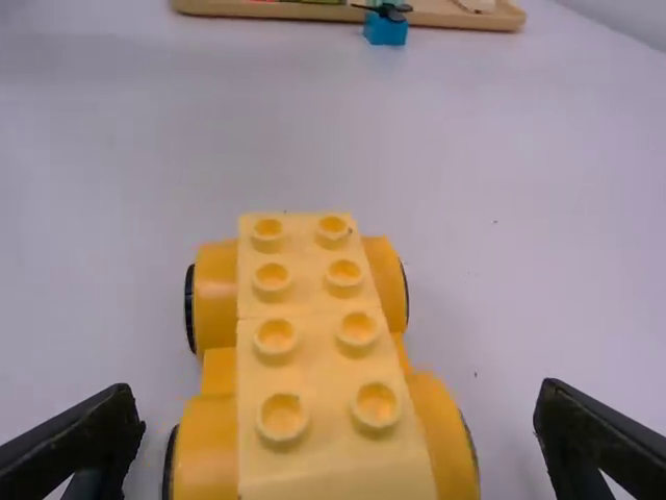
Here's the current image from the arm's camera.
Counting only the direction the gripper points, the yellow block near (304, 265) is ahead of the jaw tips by 16 mm.
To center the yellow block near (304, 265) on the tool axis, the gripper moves 8 mm to the left and 28 mm up.
